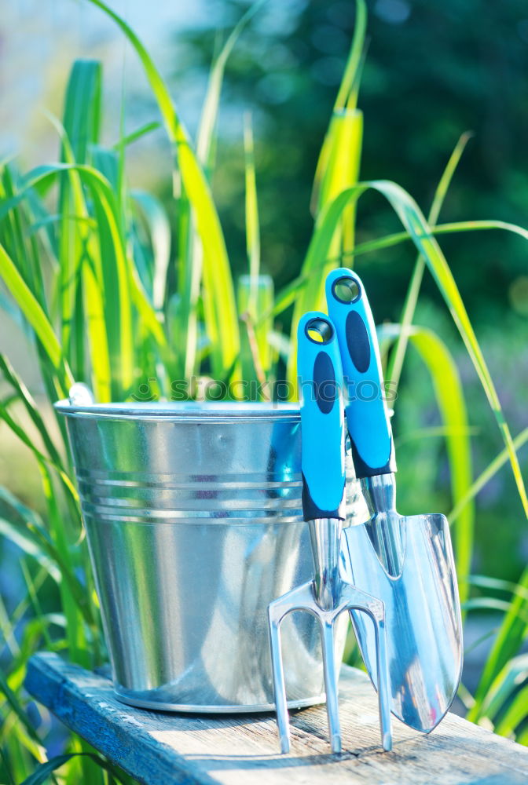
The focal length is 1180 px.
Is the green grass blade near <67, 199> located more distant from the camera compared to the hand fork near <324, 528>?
yep

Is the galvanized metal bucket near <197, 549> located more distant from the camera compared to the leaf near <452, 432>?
nope

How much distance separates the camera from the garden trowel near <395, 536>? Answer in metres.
approx. 0.770 m

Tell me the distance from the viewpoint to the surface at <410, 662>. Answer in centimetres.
approx. 75.2 cm

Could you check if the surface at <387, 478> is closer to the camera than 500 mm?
nope

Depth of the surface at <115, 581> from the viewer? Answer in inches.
approx. 31.2 in

